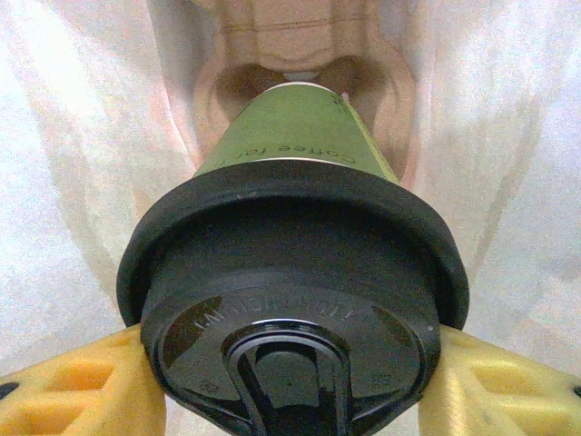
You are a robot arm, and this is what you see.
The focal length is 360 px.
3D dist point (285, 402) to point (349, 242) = 43 mm
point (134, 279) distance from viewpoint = 79 mm
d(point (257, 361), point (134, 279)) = 33 mm
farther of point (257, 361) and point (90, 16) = point (90, 16)
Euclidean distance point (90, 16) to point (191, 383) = 110 mm
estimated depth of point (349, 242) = 64 mm
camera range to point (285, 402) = 81 mm
